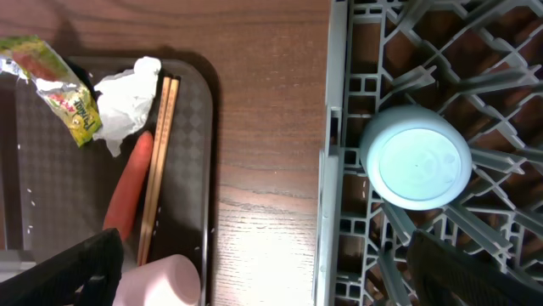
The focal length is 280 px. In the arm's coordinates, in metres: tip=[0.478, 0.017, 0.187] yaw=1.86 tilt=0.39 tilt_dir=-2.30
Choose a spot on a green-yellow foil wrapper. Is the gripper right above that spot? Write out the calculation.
Green-yellow foil wrapper: at (70, 101)
Going straight down, the gripper lands at: (310, 168)
Error right in the image ≈ -0.284 m
Error up in the image ≈ 0.071 m
Image right, in the arm's axes = (cos(yaw), sin(yaw)) = (cos(1.86), sin(1.86)) = (-0.285, 0.958)
Image up, in the arm's axes = (-sin(yaw), cos(yaw)) = (-0.958, -0.285)
Move = error right · image right + error up · image up = -0.284 · (-0.285, 0.958) + 0.071 · (-0.958, -0.285) = (0.013, -0.292) m
Goal = tip + move = (0.478, 0.017) + (0.013, -0.292) = (0.491, -0.275) m
Length of the move = √(0.013² + (-0.292)²) = 0.292 m
Lined up (within 0.02 m)? 0.292 ≥ 0.02, so no
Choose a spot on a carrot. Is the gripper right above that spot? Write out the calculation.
Carrot: at (123, 204)
Going straight down, the gripper lands at: (310, 168)
Error right in the image ≈ -0.207 m
Error up in the image ≈ -0.046 m
Image right, in the arm's axes = (cos(yaw), sin(yaw)) = (cos(1.86), sin(1.86)) = (-0.285, 0.958)
Image up, in the arm's axes = (-sin(yaw), cos(yaw)) = (-0.958, -0.285)
Move = error right · image right + error up · image up = -0.207 · (-0.285, 0.958) + (-0.046) · (-0.958, -0.285) = (0.103, -0.185) m
Goal = tip + move = (0.478, 0.017) + (0.103, -0.185) = (0.581, -0.168) m
Length of the move = √(0.103² + (-0.185)²) = 0.212 m
Lined up (within 0.02 m)? 0.212 ≥ 0.02, so no
